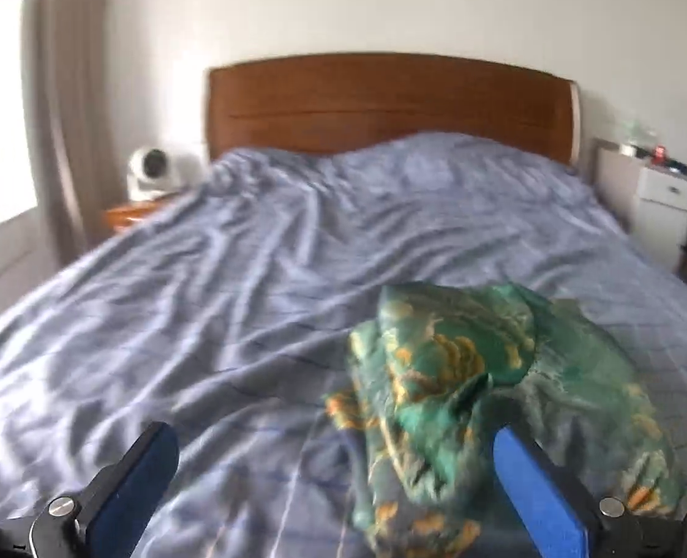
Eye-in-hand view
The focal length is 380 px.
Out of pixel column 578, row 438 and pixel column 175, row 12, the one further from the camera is pixel column 175, row 12.
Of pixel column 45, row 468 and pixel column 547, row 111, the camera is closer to pixel column 45, row 468.
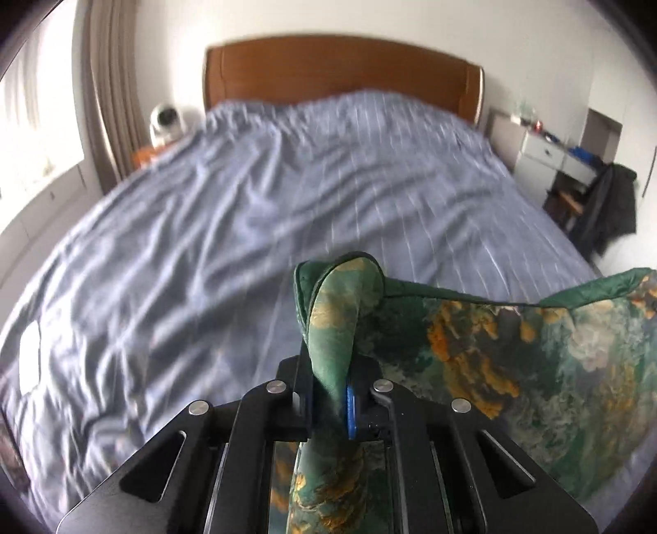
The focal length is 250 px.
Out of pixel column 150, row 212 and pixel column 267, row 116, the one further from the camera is pixel column 267, row 116.
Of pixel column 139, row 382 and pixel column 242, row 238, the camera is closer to pixel column 139, row 382.
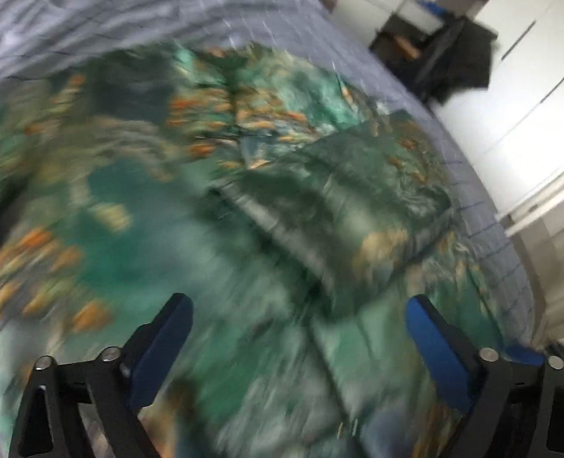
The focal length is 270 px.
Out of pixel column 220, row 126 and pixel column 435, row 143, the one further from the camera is pixel column 435, row 143.
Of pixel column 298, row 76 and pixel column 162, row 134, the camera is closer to pixel column 162, row 134.
